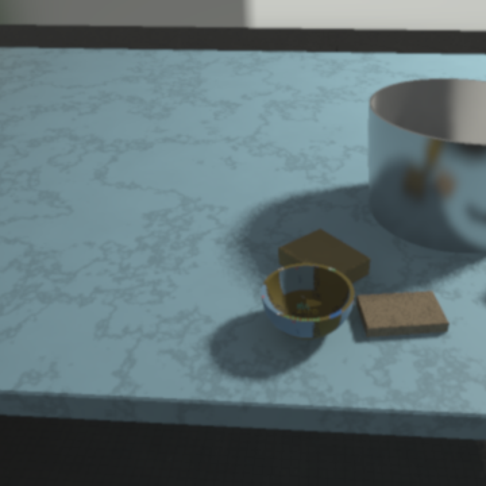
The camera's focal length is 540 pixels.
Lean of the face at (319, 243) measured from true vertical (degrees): 90°
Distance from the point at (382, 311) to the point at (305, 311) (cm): 7.1 cm
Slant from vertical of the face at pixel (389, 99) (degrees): 2°
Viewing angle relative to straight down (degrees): 57°
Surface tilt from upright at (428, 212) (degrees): 6°
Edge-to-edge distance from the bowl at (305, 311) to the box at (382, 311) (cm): 1.7 cm
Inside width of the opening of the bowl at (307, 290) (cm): 7.5 cm
